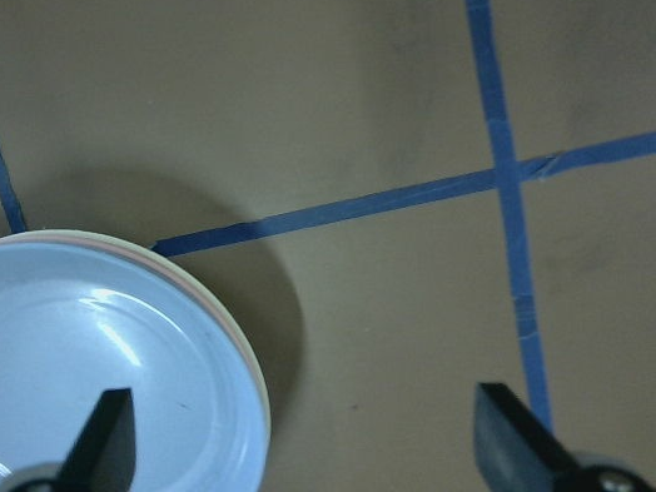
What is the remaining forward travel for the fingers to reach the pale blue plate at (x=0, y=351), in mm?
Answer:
157mm.
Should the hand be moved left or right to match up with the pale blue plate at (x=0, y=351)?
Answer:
Left.
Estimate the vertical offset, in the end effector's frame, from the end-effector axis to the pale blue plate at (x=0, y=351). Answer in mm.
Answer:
48mm down.
